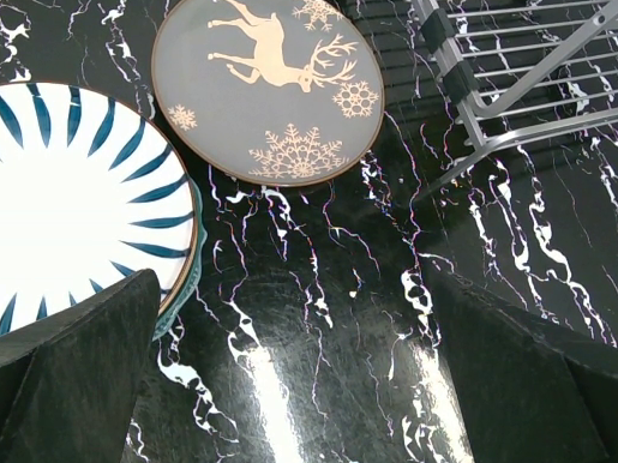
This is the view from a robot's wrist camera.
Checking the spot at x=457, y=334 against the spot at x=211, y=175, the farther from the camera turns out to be the spot at x=211, y=175.
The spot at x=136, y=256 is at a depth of 33.4 centimeters.
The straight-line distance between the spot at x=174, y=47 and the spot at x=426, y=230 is 28.5 centimeters.
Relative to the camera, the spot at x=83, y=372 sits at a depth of 9.6 centimeters.
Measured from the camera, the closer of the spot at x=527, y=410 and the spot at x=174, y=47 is the spot at x=527, y=410.
